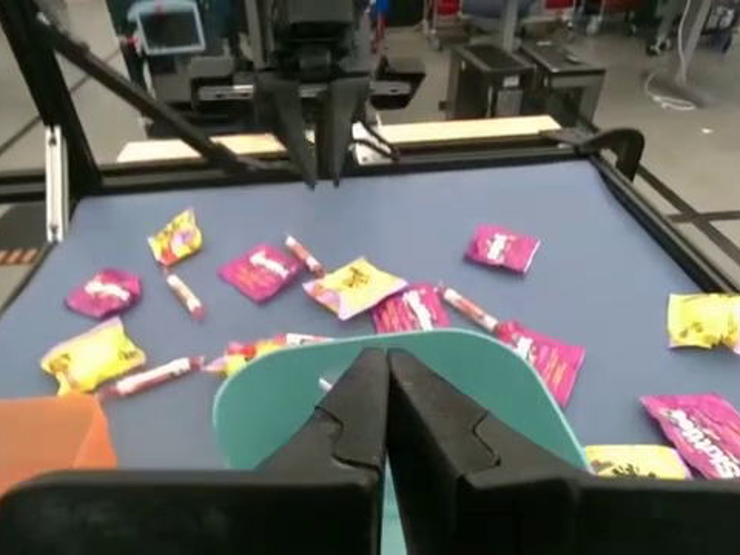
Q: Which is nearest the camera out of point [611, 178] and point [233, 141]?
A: Comparing point [611, 178] and point [233, 141], the smaller distance from the camera belongs to point [611, 178].
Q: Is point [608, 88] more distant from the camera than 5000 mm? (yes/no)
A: No
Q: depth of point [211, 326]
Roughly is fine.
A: From the viewpoint of this photo, point [211, 326] is 488 mm away.
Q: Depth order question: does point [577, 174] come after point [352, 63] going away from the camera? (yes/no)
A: Yes
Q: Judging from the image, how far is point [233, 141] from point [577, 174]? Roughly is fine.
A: The distance from point [233, 141] to point [577, 174] is 531 mm.
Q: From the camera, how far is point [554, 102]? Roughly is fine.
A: The distance from the camera to point [554, 102] comes out to 2202 mm.
